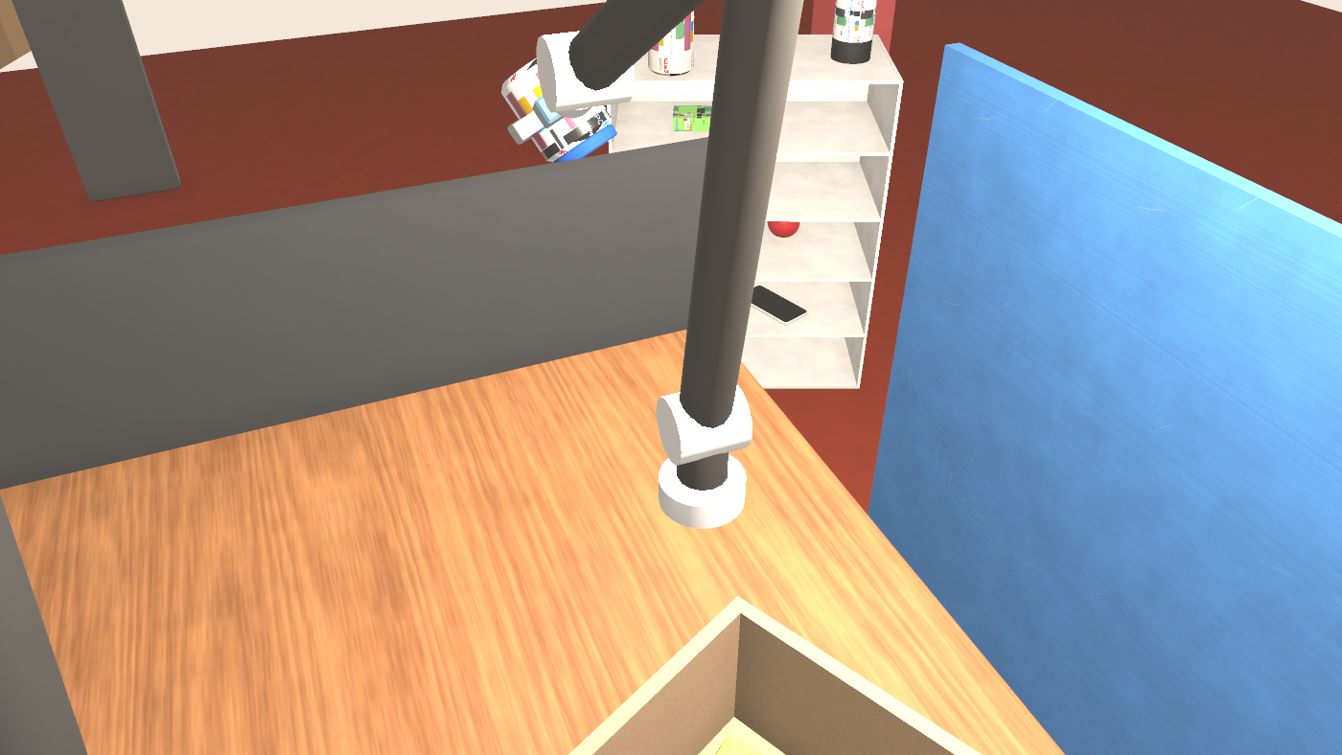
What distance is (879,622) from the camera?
2.614 ft

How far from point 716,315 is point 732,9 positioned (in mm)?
236

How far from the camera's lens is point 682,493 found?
87.0 centimetres

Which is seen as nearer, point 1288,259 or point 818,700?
point 818,700

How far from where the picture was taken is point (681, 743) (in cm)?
66.5

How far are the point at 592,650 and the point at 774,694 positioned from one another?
0.556 ft

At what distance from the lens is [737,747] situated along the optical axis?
55.9 cm

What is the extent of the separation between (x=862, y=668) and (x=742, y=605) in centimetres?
16.2

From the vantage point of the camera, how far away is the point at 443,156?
3.21m

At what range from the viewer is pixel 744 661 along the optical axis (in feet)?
2.22

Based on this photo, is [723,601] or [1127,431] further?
[1127,431]

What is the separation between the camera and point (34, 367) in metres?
0.88

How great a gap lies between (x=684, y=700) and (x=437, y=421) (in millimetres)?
478

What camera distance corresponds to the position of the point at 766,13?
1.832 feet

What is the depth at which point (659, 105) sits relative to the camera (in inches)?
80.62

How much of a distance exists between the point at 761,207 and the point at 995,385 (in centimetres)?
59.6

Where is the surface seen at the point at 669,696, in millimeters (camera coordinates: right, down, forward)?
(-1, 203, 618)

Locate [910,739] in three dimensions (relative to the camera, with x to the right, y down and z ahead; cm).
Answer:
(14.6, 22.0, 59.0)

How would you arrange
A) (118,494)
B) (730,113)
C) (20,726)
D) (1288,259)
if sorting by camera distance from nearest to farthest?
(20,726), (730,113), (1288,259), (118,494)

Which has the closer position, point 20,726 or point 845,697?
point 20,726

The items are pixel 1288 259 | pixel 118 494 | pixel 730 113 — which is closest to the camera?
pixel 730 113

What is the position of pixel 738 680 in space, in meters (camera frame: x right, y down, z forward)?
(0.048, 0.217, 0.694)

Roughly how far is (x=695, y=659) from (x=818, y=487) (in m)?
0.34
